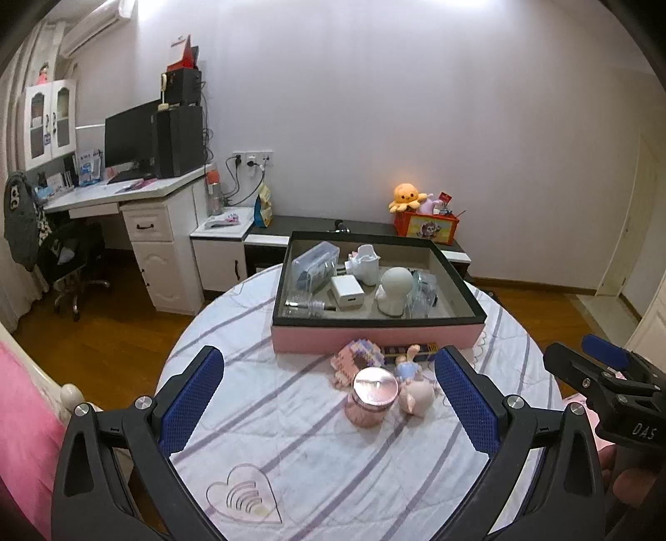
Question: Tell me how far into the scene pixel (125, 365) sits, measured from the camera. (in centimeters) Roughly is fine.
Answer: 93 centimeters

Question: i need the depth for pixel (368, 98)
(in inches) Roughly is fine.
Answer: 45 inches

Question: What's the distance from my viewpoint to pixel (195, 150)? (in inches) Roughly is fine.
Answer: 45 inches

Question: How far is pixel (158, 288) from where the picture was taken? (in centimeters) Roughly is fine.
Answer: 119 centimeters

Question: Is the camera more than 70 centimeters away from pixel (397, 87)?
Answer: yes

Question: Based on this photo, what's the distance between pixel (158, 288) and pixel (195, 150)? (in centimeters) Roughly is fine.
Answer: 77 centimeters

